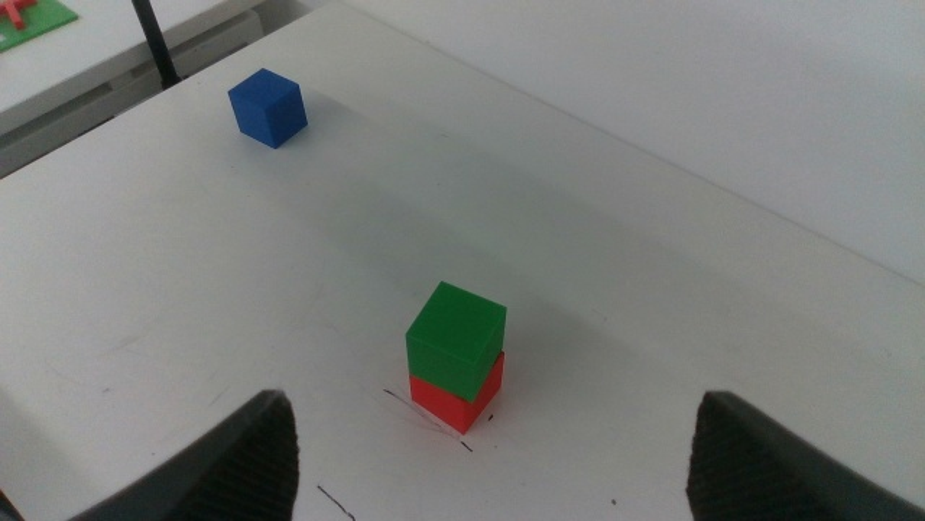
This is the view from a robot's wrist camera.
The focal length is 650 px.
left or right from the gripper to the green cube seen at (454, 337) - Left
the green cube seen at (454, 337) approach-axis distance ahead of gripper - 271 millimetres
